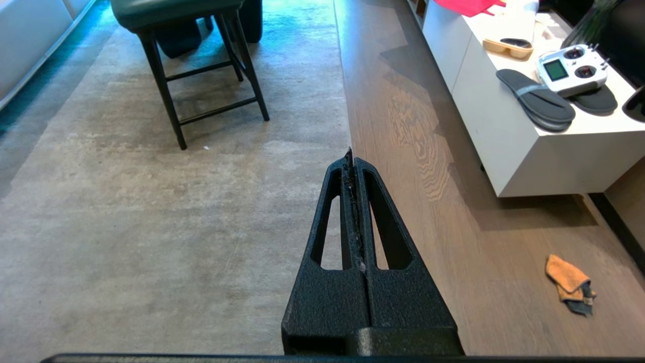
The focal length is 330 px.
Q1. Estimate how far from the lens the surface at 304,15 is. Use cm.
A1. 222.2 centimetres

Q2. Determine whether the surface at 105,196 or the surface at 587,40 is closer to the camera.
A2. the surface at 587,40

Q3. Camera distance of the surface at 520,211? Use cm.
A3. 122.9 centimetres

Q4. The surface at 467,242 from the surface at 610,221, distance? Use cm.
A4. 53.8 centimetres

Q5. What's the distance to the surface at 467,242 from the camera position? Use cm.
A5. 115.6 centimetres

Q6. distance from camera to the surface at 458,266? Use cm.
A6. 110.3 centimetres

